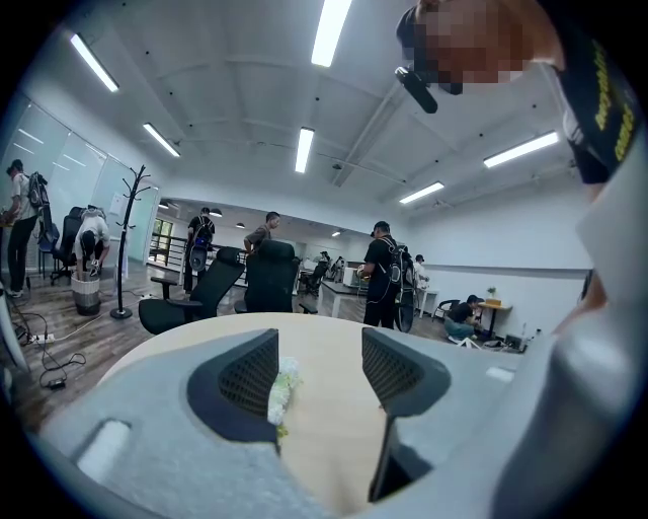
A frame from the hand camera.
viewer distance to the surface at (271, 303) (metres): 1.34
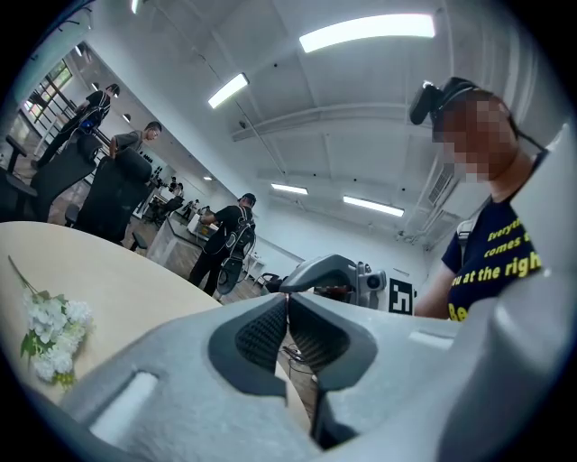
viewer distance to the surface at (395, 227) (metres): 3.27
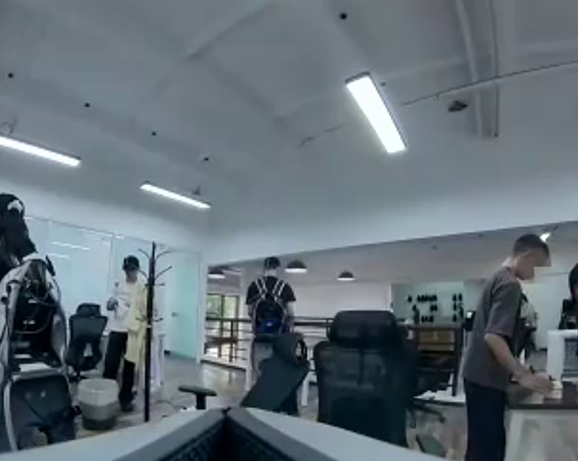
viewer distance to the surface at (151, 164) (metres): 4.66
